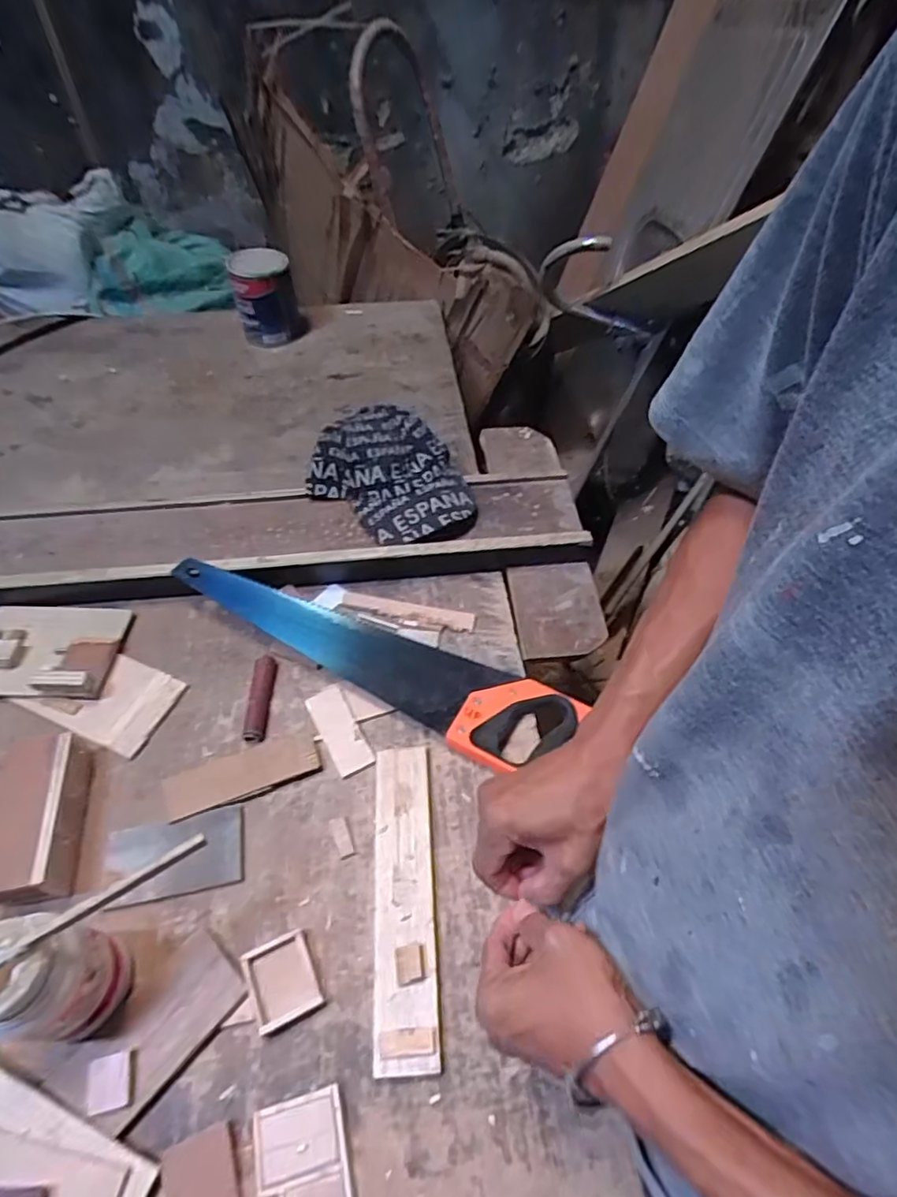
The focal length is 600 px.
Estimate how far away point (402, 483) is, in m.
0.79
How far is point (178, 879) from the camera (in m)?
0.57
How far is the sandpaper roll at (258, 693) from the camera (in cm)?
67.6
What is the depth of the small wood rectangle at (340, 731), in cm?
65.6
